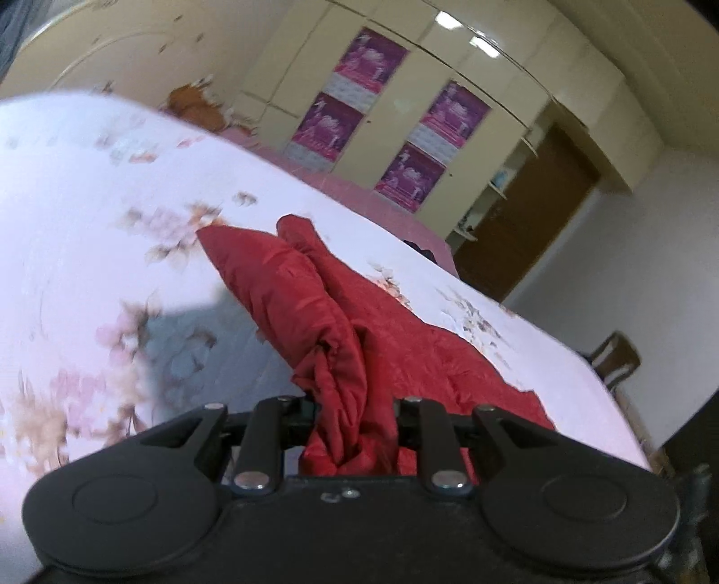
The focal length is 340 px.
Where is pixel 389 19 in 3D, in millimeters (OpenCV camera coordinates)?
(273, -2076, 1763)

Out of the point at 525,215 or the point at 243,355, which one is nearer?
the point at 243,355

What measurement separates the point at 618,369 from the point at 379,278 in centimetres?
229.2

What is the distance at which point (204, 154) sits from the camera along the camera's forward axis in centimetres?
56.0

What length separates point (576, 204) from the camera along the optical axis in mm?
2808

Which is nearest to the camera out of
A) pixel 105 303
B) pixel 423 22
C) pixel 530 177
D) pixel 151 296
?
pixel 105 303

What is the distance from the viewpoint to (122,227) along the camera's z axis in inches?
11.88

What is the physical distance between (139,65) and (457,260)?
3.101 m

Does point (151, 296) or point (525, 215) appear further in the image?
point (525, 215)

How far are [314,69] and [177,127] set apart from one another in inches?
77.68

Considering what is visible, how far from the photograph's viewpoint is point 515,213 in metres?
2.951

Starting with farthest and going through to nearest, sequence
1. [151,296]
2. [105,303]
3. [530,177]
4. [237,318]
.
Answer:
[530,177]
[237,318]
[151,296]
[105,303]

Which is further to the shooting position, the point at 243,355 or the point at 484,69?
the point at 484,69

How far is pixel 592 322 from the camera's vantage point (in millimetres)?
2288

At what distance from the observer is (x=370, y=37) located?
73.50 inches

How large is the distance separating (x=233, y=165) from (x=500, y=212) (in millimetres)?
2972

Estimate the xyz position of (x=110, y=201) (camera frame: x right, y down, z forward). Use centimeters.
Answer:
(-29.5, -12.5, 31.6)

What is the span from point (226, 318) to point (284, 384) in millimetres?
84

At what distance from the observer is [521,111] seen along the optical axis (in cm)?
203.4

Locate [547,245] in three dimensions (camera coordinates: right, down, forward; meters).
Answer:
(2.079, -0.621, 3.103)

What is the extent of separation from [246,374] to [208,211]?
0.270m

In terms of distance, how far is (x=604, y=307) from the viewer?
2.213m

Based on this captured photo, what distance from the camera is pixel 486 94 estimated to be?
79.24 inches
